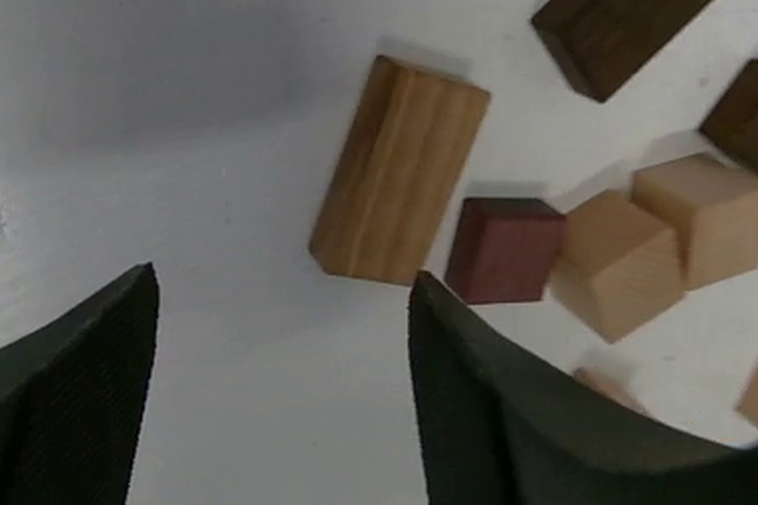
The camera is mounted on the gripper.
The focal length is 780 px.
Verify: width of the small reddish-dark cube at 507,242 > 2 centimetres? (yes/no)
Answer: Yes
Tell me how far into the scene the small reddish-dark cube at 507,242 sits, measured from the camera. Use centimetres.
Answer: 22.7 centimetres
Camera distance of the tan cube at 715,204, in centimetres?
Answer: 22.9 centimetres
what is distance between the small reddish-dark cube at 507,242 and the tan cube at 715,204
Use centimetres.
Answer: 6.4 centimetres
